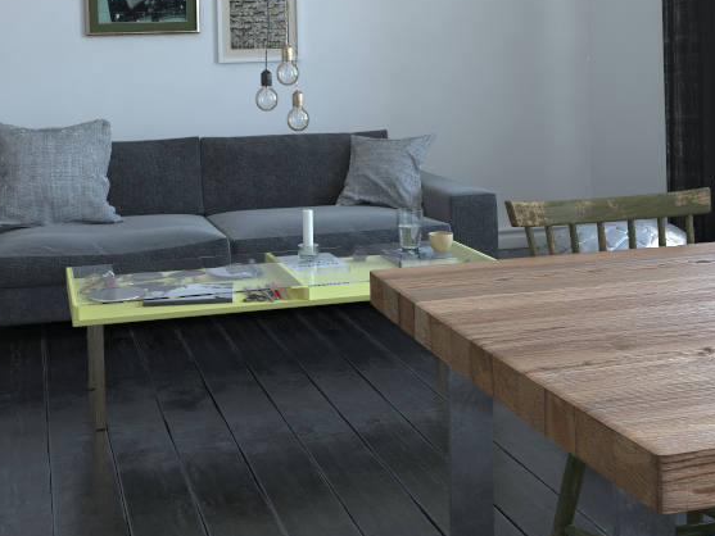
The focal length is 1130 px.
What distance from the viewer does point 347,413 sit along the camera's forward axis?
363 centimetres

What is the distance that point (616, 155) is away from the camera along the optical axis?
19.9 ft

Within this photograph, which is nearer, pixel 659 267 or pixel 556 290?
pixel 556 290

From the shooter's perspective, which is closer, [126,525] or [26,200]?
[126,525]

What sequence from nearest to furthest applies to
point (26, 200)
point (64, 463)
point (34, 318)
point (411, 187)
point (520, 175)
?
point (64, 463) < point (34, 318) < point (26, 200) < point (411, 187) < point (520, 175)

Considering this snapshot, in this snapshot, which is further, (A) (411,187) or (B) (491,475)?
(A) (411,187)

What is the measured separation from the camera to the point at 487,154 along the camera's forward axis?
243 inches

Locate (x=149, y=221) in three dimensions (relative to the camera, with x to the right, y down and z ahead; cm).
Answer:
(-91, -21, 500)

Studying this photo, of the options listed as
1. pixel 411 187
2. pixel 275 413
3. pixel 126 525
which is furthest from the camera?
pixel 411 187

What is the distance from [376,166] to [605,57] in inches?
63.2

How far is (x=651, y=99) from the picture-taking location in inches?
223

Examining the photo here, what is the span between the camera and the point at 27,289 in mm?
4499

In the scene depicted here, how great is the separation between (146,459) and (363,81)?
309cm

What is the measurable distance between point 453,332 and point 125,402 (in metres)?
2.27

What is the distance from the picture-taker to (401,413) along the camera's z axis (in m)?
3.62

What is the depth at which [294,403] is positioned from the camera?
12.3 feet

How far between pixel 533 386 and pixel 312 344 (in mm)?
3001

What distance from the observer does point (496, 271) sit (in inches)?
83.1

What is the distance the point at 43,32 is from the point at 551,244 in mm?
3836

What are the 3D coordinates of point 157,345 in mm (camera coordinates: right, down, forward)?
(-771, 291, 4480)

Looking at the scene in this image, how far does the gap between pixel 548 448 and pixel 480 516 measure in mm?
1225

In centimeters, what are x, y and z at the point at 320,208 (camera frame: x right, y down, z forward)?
(-17, -28, 531)

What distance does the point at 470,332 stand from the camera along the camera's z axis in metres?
1.70
